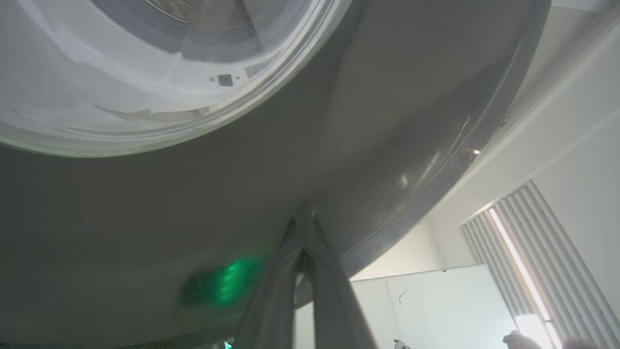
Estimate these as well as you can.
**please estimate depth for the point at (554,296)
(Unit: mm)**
1382 mm

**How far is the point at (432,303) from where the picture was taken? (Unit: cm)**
125.3 cm

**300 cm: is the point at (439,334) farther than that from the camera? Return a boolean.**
false

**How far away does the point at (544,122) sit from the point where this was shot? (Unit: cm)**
138.5 cm

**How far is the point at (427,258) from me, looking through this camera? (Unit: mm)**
2079 mm

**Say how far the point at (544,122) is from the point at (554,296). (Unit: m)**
1.075 m

